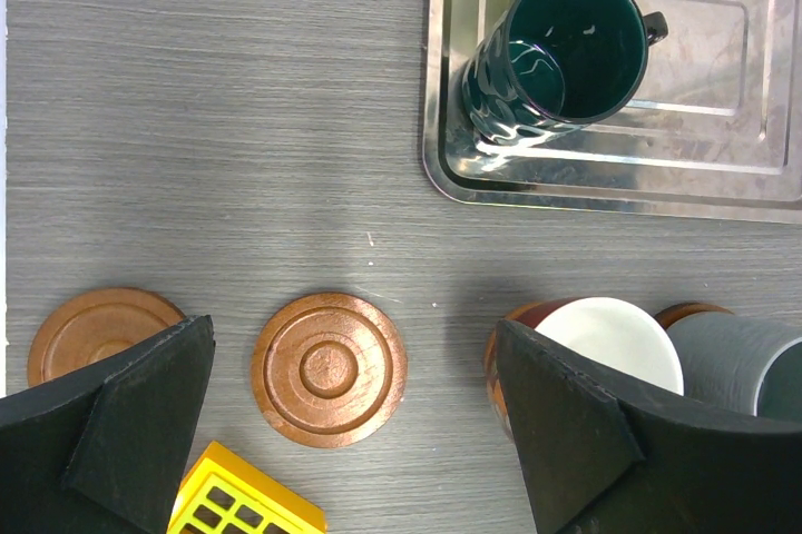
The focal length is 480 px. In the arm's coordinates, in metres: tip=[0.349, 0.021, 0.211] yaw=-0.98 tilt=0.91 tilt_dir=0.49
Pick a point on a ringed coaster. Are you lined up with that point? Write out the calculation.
Ringed coaster: at (329, 369)
Where the gripper would land if lowered vertically: (321, 302)
Offset right in the image ≈ 0.006 m
Offset up in the image ≈ -0.047 m
Image right, in the arm's axes = (cos(yaw), sin(yaw)) = (cos(-0.98), sin(-0.98)) = (0.557, -0.830)
Image up, in the arm's axes = (-sin(yaw), cos(yaw)) = (0.830, 0.557)
Move = offset right × image right + offset up × image up = 0.006 × (0.557, -0.830) + (-0.047) × (0.830, 0.557) = (-0.036, -0.031) m
Goal = tip + move = (0.349, 0.021) + (-0.036, -0.031) = (0.313, -0.010) m
Length of the move = √((-0.036)² + (-0.031)²) = 0.048 m
Lined up (within 0.02 m)? 0.048 ≥ 0.02, so no
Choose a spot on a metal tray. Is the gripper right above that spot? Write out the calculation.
Metal tray: at (668, 189)
Where the gripper would land if lowered vertically: (321, 302)
Offset right in the image ≈ 0.272 m
Offset up in the image ≈ 0.087 m
Image right, in the arm's axes = (cos(yaw), sin(yaw)) = (cos(-0.98), sin(-0.98)) = (0.557, -0.830)
Image up, in the arm's axes = (-sin(yaw), cos(yaw)) = (0.830, 0.557)
Move = offset right × image right + offset up × image up = 0.272 × (0.557, -0.830) + 0.087 × (0.830, 0.557) = (0.224, -0.177) m
Goal = tip + move = (0.349, 0.021) + (0.224, -0.177) = (0.573, -0.156) m
Length of the move = √(0.224² + (-0.177)²) = 0.285 m
Lined up (within 0.02 m)? 0.285 ≥ 0.02, so no
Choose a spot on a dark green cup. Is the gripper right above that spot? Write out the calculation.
Dark green cup: at (557, 61)
Where the gripper would land if lowered vertically: (321, 302)
Offset right in the image ≈ 0.169 m
Offset up in the image ≈ 0.173 m
Image right, in the arm's axes = (cos(yaw), sin(yaw)) = (cos(-0.98), sin(-0.98)) = (0.557, -0.830)
Image up, in the arm's axes = (-sin(yaw), cos(yaw)) = (0.830, 0.557)
Move = offset right × image right + offset up × image up = 0.169 × (0.557, -0.830) + 0.173 × (0.830, 0.557) = (0.238, -0.044) m
Goal = tip + move = (0.349, 0.021) + (0.238, -0.044) = (0.587, -0.023) m
Length of the move = √(0.238² + (-0.044)²) = 0.242 m
Lined up (within 0.02 m)? 0.242 ≥ 0.02, so no
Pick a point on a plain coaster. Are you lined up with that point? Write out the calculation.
Plain coaster: at (95, 334)
Where the gripper would land if lowered vertically: (321, 302)
Offset right in the image ≈ -0.148 m
Offset up in the image ≈ -0.020 m
Image right, in the arm's axes = (cos(yaw), sin(yaw)) = (cos(-0.98), sin(-0.98)) = (0.557, -0.830)
Image up, in the arm's axes = (-sin(yaw), cos(yaw)) = (0.830, 0.557)
Move = offset right × image right + offset up × image up = -0.148 × (0.557, -0.830) + (-0.020) × (0.830, 0.557) = (-0.099, 0.112) m
Goal = tip + move = (0.349, 0.021) + (-0.099, 0.112) = (0.250, 0.133) m
Length of the move = √((-0.099)² + 0.112²) = 0.149 m
Lined up (within 0.02 m)? 0.149 ≥ 0.02, so no
